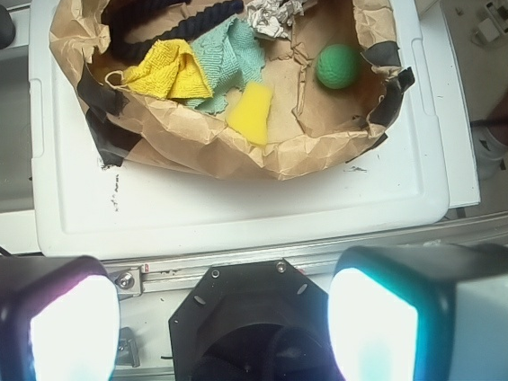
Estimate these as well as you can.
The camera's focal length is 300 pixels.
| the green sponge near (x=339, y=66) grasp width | 1.5 inches |
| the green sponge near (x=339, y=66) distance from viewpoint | 10.2 inches |
